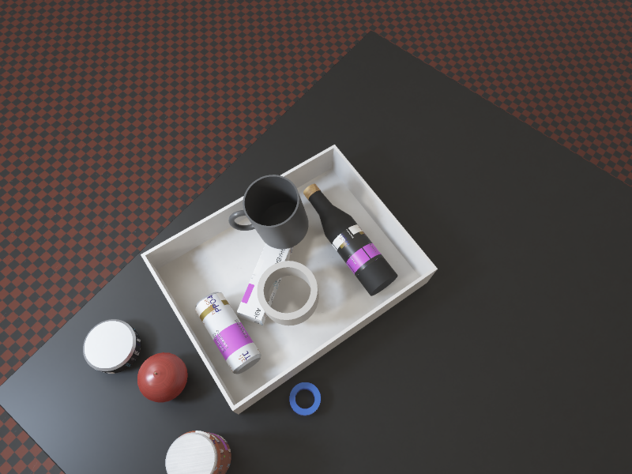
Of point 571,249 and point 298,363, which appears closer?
point 298,363

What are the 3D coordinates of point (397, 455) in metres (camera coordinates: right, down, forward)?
(0.130, 0.347, 0.768)

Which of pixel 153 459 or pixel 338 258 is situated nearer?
pixel 153 459

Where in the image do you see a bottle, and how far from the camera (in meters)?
[351, 243], 0.846 meters

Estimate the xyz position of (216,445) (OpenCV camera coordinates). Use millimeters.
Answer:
(-135, 283, 659)

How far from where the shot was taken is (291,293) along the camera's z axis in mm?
867

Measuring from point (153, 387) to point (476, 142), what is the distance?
77.5 centimetres

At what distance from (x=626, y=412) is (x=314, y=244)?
597mm

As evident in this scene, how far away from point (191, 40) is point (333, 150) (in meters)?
1.690

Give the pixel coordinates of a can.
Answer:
(227, 332)

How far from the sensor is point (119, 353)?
0.784 meters

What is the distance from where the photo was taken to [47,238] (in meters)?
1.865

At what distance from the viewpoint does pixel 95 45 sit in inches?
88.94

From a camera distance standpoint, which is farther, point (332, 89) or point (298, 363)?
point (332, 89)

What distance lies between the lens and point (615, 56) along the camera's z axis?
2.334 meters

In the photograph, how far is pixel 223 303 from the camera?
2.651 feet

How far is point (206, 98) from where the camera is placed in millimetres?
2157

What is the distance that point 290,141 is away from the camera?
1001mm

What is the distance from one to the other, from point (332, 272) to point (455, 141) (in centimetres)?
39.4
